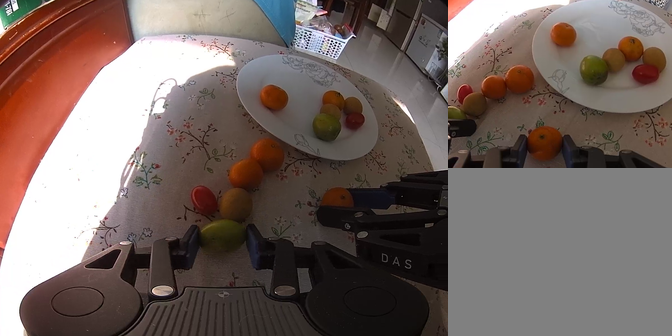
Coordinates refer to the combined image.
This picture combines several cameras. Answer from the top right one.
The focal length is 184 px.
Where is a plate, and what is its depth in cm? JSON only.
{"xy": [657, 98], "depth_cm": 16.1}
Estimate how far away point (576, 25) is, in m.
0.249
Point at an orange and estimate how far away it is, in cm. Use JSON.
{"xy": [545, 143], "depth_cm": 13.1}
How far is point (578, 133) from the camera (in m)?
0.172
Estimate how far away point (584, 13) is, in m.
0.257
